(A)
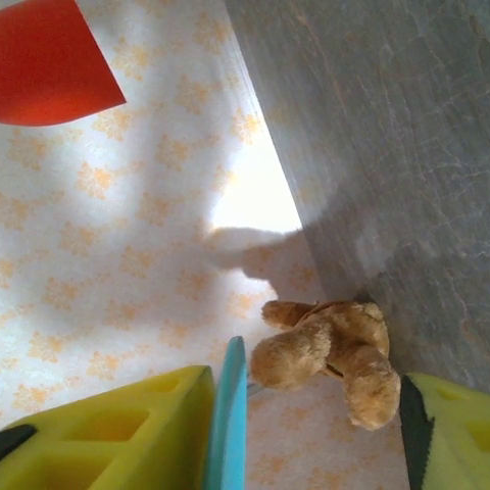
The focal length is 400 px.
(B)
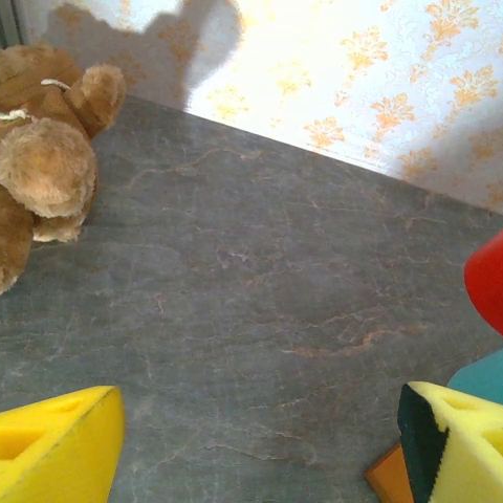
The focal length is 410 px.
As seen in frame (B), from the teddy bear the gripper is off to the right.
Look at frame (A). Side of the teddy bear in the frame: right.
